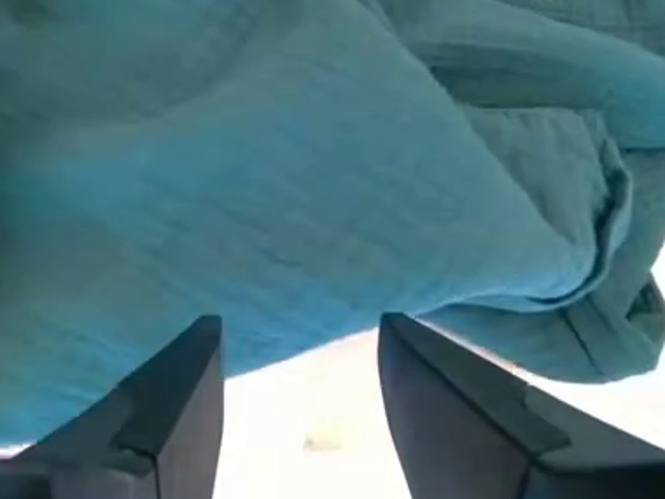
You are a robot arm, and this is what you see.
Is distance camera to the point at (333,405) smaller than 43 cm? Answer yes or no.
Yes.
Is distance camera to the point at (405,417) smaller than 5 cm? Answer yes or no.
No.
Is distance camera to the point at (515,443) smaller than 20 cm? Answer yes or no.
Yes.
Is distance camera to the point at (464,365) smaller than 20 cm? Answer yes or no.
Yes.
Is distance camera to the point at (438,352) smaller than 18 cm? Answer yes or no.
Yes.
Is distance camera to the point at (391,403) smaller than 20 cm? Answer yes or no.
Yes.
